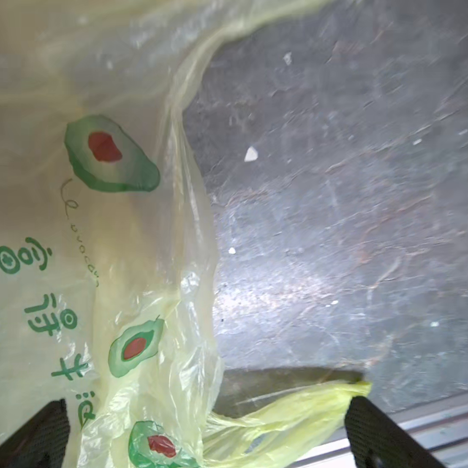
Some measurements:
How far forward of the tool tip is the yellow-green plastic bag @ column 11, row 245, along the tool axis?

8.6 cm

I'm trying to aim at the yellow-green plastic bag @ column 11, row 245 — tell me the sideways and up/down shift.

Left: 11.3 cm and up: 1.7 cm

